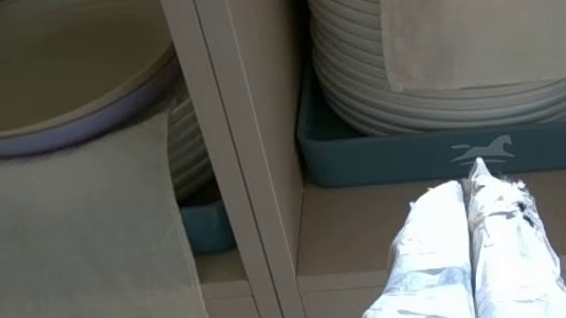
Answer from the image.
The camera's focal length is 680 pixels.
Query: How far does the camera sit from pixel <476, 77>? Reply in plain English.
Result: 42.0 centimeters.
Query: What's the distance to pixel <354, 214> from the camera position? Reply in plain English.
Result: Estimated at 45.8 centimeters.
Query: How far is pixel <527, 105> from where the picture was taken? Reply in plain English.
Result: Looks like 43.6 centimeters.
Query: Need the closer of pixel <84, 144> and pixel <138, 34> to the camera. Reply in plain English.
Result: Pixel <84, 144> is in front.
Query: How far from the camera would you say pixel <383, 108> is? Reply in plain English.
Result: 45.9 centimeters.
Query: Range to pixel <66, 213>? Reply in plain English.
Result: I'd estimate 44.4 centimeters.
